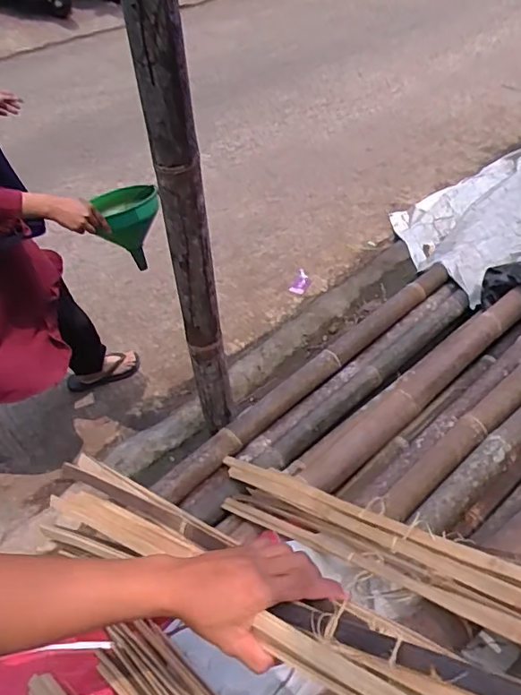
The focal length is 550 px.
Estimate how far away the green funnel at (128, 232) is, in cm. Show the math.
Edge pixels: (138, 184), (139, 270)
Actual size ≈ 21.9 cm
Size in pixels = √((139 - 138)² + (270 - 184)²) = 86 px
Depth = focal length × actual size / size in pixels = 550 × 21.9 / 86 = 140.1 cm
